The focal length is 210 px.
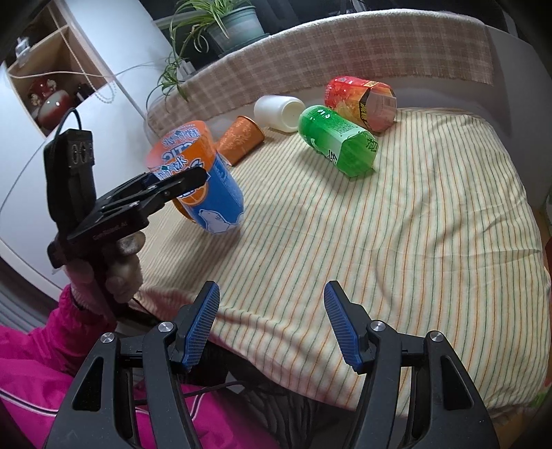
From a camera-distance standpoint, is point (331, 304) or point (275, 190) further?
point (275, 190)

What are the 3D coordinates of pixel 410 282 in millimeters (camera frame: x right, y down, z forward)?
(112, 43, 142)

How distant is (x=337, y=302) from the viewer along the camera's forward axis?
0.091 metres

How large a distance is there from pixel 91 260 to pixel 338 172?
11.44 inches

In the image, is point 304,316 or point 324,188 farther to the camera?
point 324,188

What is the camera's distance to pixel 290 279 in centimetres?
20.0

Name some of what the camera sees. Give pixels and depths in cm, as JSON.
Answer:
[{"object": "red cup", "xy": [361, 102], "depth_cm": 23.4}, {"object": "green cup", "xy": [336, 140], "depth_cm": 21.2}, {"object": "striped cloth", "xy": [380, 242], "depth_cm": 17.8}]

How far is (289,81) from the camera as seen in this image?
0.348 m

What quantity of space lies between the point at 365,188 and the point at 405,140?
0.110m

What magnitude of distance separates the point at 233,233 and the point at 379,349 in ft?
0.772

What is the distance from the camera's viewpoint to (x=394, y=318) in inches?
5.25

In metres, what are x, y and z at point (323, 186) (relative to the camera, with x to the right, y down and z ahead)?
(0.063, -0.054, 0.255)

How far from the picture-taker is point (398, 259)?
15.8 cm

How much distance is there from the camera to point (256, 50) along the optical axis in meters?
0.307

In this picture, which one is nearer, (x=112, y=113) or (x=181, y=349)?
(x=181, y=349)

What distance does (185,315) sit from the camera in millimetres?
83

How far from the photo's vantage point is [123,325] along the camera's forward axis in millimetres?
563

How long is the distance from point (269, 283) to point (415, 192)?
0.181m
